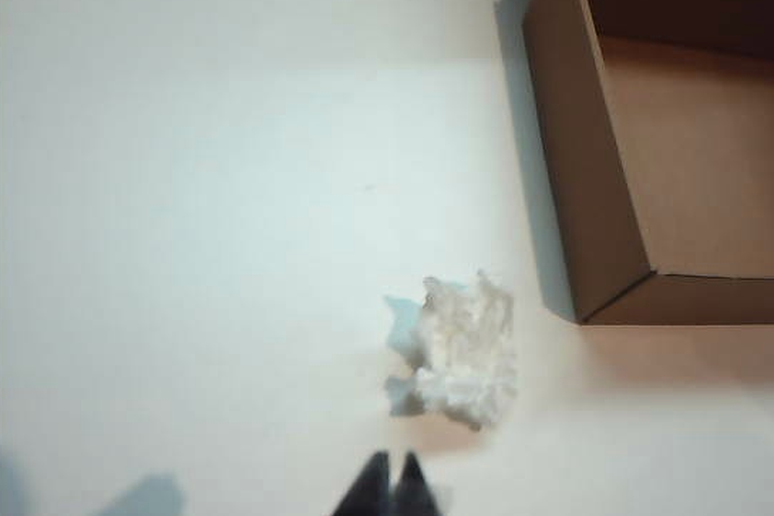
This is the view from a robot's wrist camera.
| tool tip to the box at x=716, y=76 | 37.8 cm |
